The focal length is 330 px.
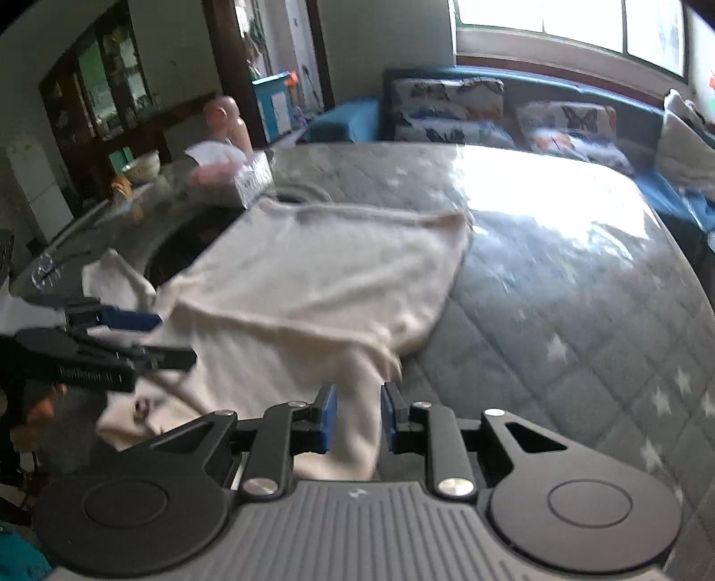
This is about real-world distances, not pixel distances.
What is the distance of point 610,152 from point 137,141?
304.6cm

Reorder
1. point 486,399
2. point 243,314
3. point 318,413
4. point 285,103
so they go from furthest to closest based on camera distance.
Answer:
point 285,103, point 243,314, point 486,399, point 318,413

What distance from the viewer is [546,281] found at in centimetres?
26.2

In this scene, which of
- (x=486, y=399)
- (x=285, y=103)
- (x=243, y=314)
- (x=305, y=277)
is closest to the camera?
(x=486, y=399)

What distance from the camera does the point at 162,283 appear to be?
34.7 cm

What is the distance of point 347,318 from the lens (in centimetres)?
25.4

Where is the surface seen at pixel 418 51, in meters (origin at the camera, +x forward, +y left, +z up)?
(1.464, -0.352, 1.486)

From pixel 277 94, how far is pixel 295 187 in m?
3.21

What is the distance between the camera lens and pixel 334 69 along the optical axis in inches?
66.24

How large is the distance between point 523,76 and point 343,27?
3.580ft

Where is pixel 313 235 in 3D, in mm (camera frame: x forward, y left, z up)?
(352, 48, 80)

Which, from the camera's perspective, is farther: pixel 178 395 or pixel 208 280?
pixel 208 280

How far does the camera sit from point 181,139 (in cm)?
215.6

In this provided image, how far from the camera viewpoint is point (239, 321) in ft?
0.82

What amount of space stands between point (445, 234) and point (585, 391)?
0.20 meters

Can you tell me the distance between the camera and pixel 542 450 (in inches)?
2.73

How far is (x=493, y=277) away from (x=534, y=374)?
103mm

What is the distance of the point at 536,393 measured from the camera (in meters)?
0.19

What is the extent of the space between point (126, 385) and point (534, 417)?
0.820 ft

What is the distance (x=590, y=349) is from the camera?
206 millimetres

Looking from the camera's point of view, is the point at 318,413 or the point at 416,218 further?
the point at 416,218

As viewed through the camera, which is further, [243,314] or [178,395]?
[243,314]

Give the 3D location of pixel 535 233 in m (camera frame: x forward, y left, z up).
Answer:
(0.316, -0.192, 0.082)
